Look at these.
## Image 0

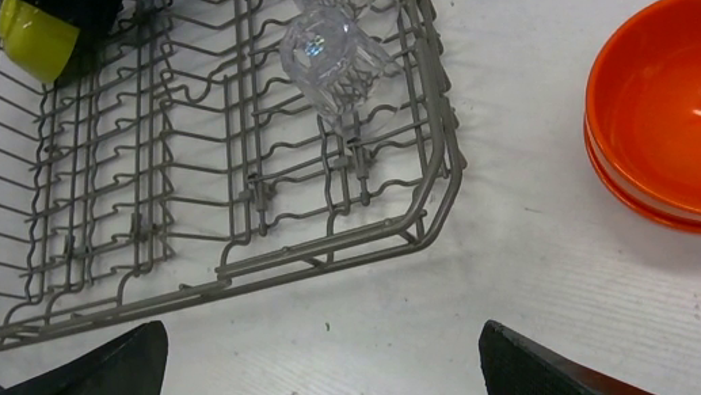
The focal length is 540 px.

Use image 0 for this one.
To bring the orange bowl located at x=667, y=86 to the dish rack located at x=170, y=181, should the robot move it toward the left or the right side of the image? left
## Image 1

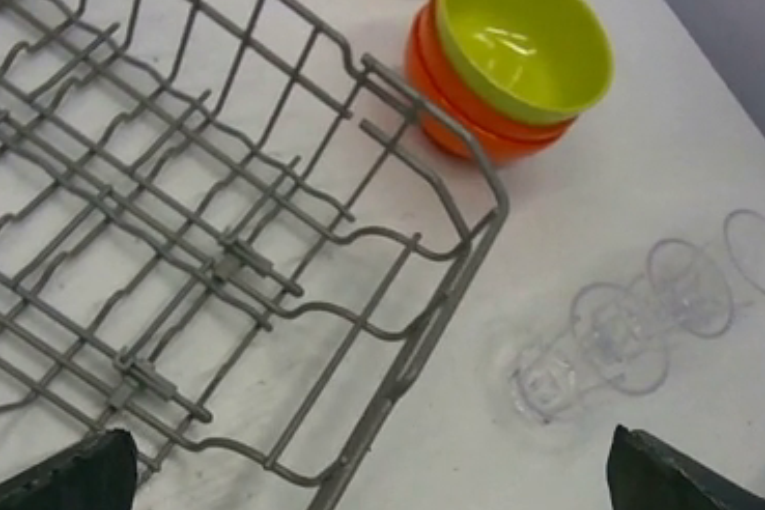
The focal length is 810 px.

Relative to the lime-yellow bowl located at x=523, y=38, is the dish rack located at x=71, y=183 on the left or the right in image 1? left
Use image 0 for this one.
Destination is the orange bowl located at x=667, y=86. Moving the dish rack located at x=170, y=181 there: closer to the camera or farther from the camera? closer
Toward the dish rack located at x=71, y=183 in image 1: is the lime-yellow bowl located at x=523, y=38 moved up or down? down
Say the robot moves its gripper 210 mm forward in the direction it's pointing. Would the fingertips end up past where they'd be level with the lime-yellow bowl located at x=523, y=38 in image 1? no
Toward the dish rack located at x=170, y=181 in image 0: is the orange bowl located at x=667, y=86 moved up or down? down
